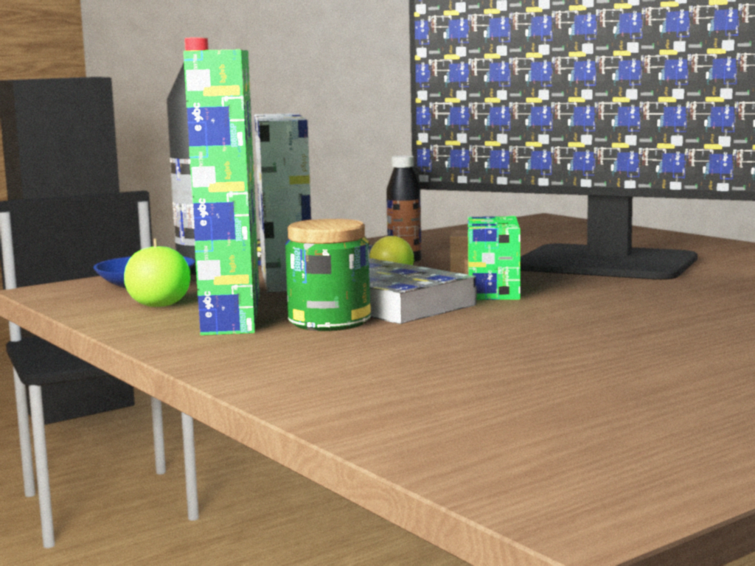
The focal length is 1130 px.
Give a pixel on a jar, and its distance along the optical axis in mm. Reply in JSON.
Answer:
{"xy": [327, 274], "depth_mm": 1177}

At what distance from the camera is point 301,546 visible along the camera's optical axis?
2.869 metres

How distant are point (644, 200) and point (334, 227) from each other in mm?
3485

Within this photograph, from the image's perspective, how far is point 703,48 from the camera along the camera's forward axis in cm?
141.0

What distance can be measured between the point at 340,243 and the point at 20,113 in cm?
276.6

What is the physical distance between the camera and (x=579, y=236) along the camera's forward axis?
68.58 inches

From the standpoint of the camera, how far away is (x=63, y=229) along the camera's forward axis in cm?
315.9

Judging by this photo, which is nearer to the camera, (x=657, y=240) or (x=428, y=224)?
(x=657, y=240)

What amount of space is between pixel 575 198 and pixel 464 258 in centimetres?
322.0

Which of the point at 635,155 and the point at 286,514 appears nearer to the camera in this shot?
the point at 635,155

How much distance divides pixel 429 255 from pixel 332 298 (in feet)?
1.499

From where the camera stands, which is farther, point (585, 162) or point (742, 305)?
point (585, 162)

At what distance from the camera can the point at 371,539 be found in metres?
2.897

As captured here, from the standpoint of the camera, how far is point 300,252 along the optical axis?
1.180 meters

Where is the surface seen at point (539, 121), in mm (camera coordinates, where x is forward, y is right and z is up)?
(1521, 218, 217)

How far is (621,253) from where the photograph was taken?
4.973 ft

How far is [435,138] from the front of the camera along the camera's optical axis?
159.2 centimetres

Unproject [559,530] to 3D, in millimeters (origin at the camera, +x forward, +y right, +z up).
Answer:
(689, 111, -151)
